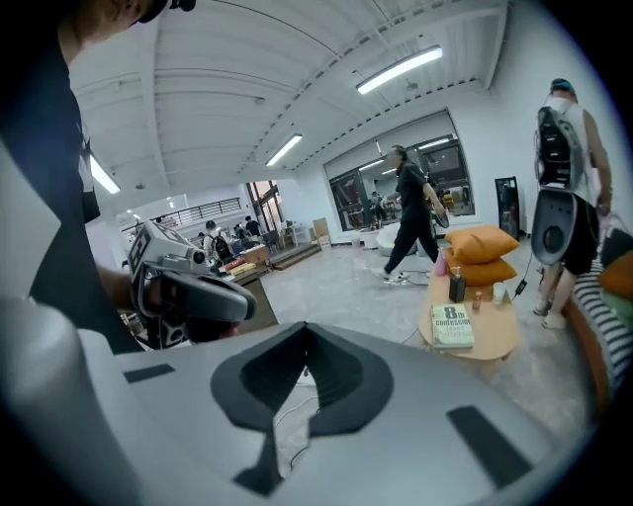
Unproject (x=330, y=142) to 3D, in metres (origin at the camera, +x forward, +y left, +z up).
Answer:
(3.425, -0.559, 2.990)

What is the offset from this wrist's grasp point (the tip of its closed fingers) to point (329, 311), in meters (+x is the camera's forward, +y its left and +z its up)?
(1.558, -0.239, -0.620)

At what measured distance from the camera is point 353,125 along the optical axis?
2730 mm

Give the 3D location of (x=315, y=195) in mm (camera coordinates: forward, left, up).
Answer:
(4481, -157, 1857)

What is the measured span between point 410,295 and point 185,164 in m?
4.14

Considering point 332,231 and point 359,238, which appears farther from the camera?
point 332,231

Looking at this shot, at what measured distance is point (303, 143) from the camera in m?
3.12

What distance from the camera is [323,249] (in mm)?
4642

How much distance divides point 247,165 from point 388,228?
365.4 cm

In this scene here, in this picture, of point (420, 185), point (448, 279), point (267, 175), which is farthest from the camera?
point (267, 175)

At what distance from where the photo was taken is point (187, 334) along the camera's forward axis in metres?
0.16

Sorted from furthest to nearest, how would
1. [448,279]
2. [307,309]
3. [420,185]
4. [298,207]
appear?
[298,207] > [307,309] > [420,185] > [448,279]

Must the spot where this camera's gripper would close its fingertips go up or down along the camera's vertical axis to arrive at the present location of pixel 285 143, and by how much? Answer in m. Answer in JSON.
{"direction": "up", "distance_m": 2.118}

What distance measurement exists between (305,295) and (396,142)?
12.557ft

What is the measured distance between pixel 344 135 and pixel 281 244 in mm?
3830

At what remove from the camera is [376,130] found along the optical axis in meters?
2.70

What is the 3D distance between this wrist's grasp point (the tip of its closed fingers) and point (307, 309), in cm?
183.8

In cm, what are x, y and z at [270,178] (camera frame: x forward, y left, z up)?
(413.1, 118.9, 229.3)

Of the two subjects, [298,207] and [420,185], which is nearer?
[420,185]

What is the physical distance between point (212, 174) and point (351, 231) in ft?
13.15

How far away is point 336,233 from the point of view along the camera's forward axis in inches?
179.51

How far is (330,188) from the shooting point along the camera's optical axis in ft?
13.98

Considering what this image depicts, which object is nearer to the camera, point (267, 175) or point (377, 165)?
point (377, 165)

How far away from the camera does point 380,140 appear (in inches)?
112.97

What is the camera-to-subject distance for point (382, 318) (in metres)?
1.27

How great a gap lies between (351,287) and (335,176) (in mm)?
3406

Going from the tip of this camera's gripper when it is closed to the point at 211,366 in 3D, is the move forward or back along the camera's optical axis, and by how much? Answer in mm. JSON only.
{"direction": "back", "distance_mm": 56}
